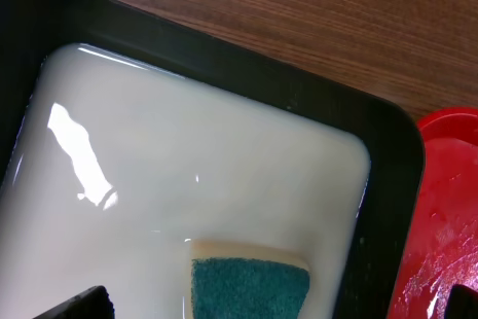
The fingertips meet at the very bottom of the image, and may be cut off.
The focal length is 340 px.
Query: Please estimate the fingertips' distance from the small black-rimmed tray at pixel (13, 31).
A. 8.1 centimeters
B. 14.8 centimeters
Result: B
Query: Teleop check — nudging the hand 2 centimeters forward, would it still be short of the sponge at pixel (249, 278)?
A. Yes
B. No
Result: A
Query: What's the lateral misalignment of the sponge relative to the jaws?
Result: left: 1.2 centimeters
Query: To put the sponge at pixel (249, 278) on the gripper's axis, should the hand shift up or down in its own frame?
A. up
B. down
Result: B
